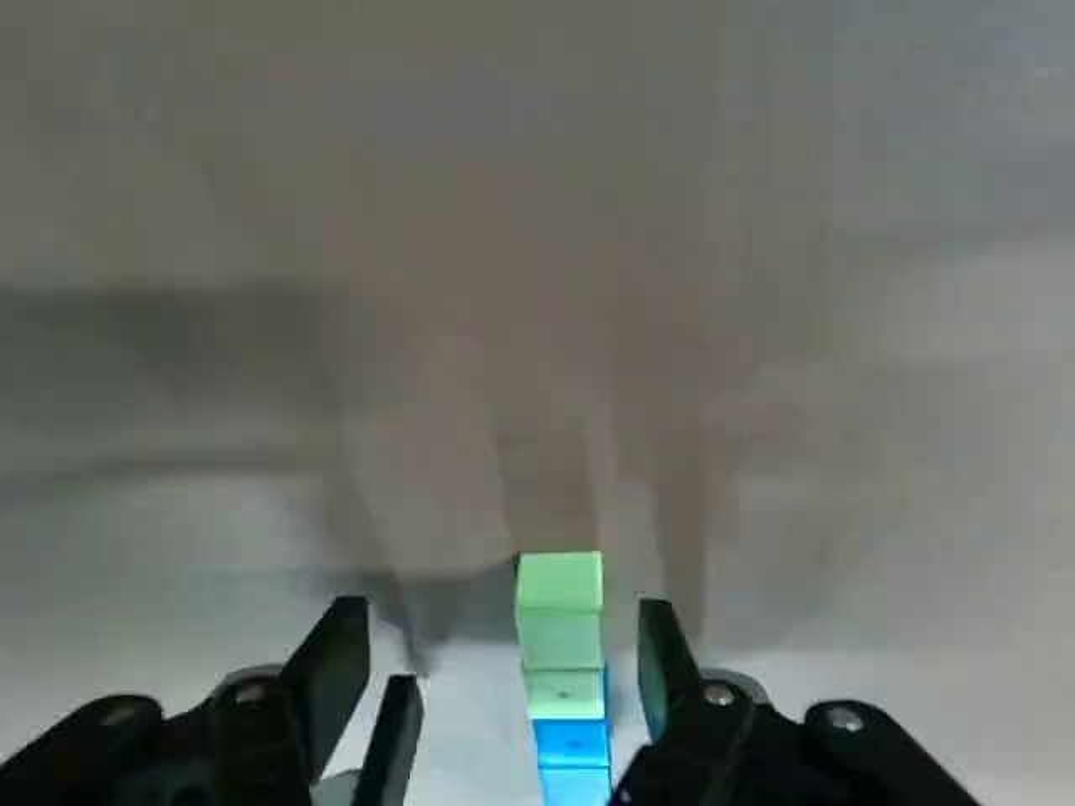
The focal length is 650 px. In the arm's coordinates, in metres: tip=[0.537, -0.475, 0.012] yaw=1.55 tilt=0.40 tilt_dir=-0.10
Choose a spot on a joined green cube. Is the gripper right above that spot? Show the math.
Joined green cube: at (558, 613)
Where the gripper would land: (509, 590)
Offset right in the picture ≈ 0.013 m
Offset up in the picture ≈ 0.012 m (as if seen from straight overhead; perspective puts the point's pixel below the landing spot)
Picture right, in the arm's axes = (cos(yaw), sin(yaw)) = (cos(1.55), sin(1.55)) = (0.021, 1.000)
Picture up, in the arm's axes = (-sin(yaw), cos(yaw)) = (-1.000, 0.021)
Move = offset right × picture right + offset up × picture up = 0.013 × (0.021, 1.000) + 0.012 × (-1.000, 0.021) = (-0.012, 0.013) m
New position = tip + move = (0.537, -0.475) + (-0.012, 0.013) = (0.525, -0.462) m
Distance to move = √((-0.012)² + 0.013²) = 0.018 m
Lined up (within 0.02 m)? 0.018 < 0.02, so yes
